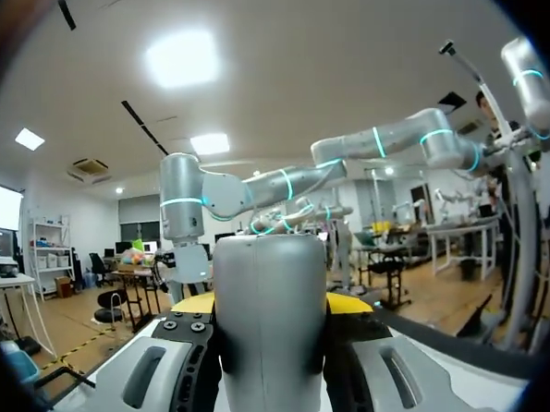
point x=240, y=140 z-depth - 3.170 meters
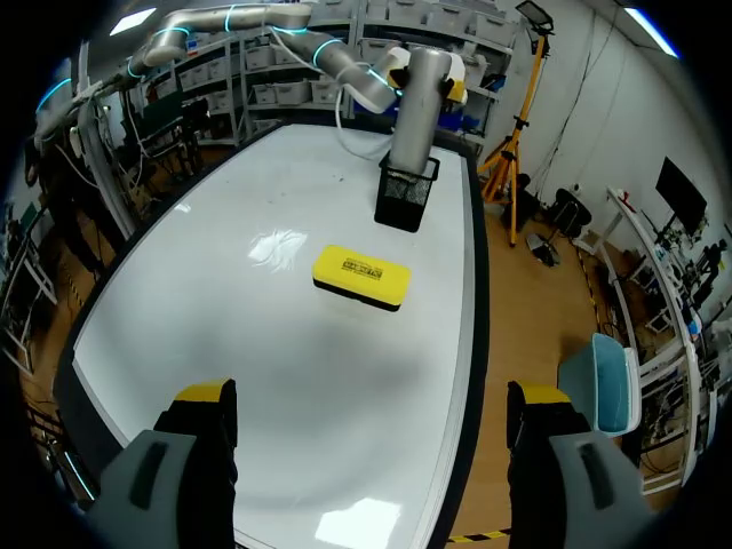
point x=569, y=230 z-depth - 1.251 meters
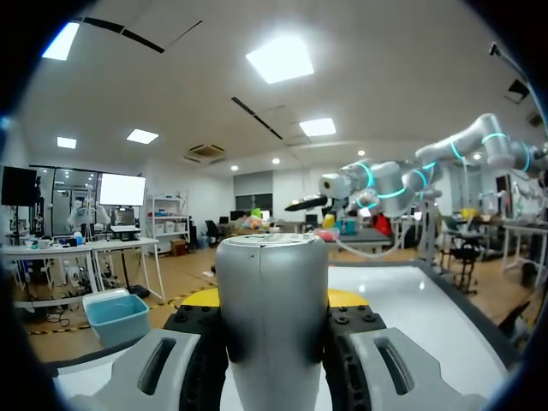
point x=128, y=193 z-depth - 1.587 meters
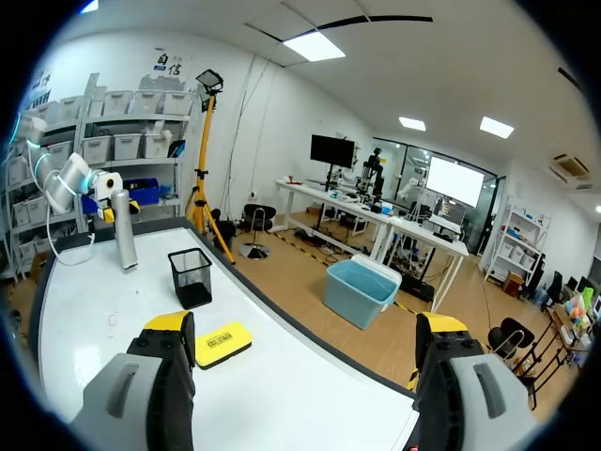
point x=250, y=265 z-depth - 1.949 meters
